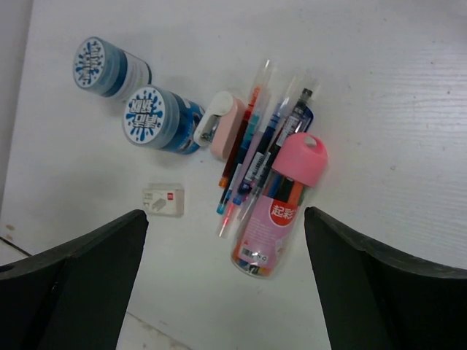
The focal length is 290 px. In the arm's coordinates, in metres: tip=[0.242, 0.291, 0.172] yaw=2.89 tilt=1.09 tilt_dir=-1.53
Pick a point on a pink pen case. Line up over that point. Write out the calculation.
Pink pen case: pixel (281, 208)
Where the gripper would land: (294, 214)
Error right in the image ≈ -0.010 m
Error up in the image ≈ 0.006 m
Image right, in the arm's axes = (cos(yaw), sin(yaw)) = (cos(2.89), sin(2.89)) = (-0.969, 0.249)
Image up, in the arm's axes = (-sin(yaw), cos(yaw)) = (-0.249, -0.969)
Move = error right · image right + error up · image up = -0.010 · (-0.969, 0.249) + 0.006 · (-0.249, -0.969) = (0.008, -0.008) m
Target = tip + move = (0.242, 0.291) + (0.008, -0.008) = (0.250, 0.283) m
Distance to move = √(0.008² + (-0.008)²) = 0.011 m
Lined up already (within 0.02 m)? 0.011 < 0.02, so yes
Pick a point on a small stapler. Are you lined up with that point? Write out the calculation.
Small stapler: pixel (222, 126)
Where the gripper would land: (294, 214)
Error right in the image ≈ -0.073 m
Error up in the image ≈ 0.091 m
Image right, in the arm's axes = (cos(yaw), sin(yaw)) = (cos(2.89), sin(2.89)) = (-0.969, 0.249)
Image up, in the arm's axes = (-sin(yaw), cos(yaw)) = (-0.249, -0.969)
Move = error right · image right + error up · image up = -0.073 · (-0.969, 0.249) + 0.091 · (-0.249, -0.969) = (0.048, -0.106) m
Target = tip + move = (0.242, 0.291) + (0.048, -0.106) = (0.290, 0.185) m
Distance to move = √(0.048² + (-0.106)²) = 0.116 m
Lined up (within 0.02 m)? 0.116 ≥ 0.02, so no
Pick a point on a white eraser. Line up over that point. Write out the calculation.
White eraser: pixel (164, 200)
Where the gripper would land: (294, 214)
Error right in the image ≈ -0.160 m
Error up in the image ≈ 0.019 m
Image right, in the arm's axes = (cos(yaw), sin(yaw)) = (cos(2.89), sin(2.89)) = (-0.969, 0.249)
Image up, in the arm's axes = (-sin(yaw), cos(yaw)) = (-0.249, -0.969)
Move = error right · image right + error up · image up = -0.160 · (-0.969, 0.249) + 0.019 · (-0.249, -0.969) = (0.150, -0.058) m
Target = tip + move = (0.242, 0.291) + (0.150, -0.058) = (0.392, 0.233) m
Distance to move = √(0.150² + (-0.058)²) = 0.161 m
Lined up already (within 0.02 m)? 0.161 ≥ 0.02, so no
